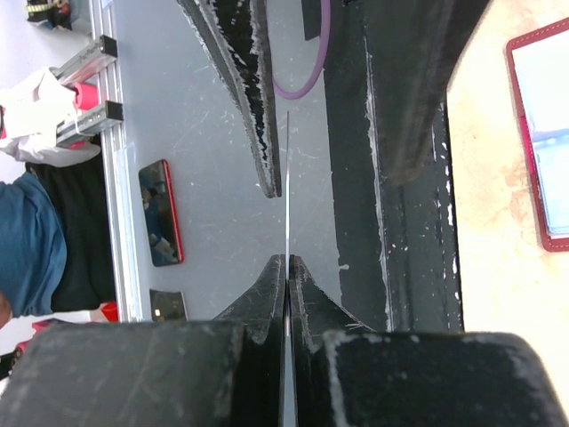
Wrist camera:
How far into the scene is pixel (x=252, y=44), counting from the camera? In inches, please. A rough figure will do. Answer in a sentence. The distance between the camera and pixel (x=252, y=44) comes out to 3 in.
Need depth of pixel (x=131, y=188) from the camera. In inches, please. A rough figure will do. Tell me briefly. Measured from the camera, pixel (x=131, y=188) is 23 in away.
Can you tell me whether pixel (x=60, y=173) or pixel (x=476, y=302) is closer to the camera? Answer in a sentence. Of pixel (x=60, y=173) and pixel (x=476, y=302), the camera is closer to pixel (x=476, y=302).
